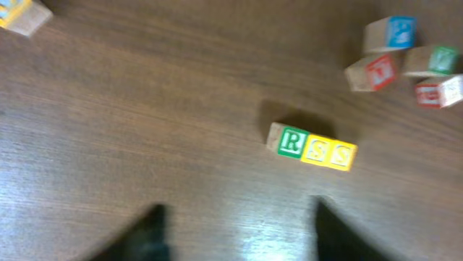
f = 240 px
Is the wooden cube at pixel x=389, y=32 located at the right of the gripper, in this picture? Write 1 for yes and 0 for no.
1

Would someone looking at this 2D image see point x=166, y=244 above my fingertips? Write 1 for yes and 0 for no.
0

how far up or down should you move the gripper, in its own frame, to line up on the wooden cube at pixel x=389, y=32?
up: 5.7 centimeters

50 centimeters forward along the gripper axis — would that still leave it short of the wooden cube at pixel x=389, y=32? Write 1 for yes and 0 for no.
0

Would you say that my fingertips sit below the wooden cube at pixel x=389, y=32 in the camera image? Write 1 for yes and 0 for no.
1

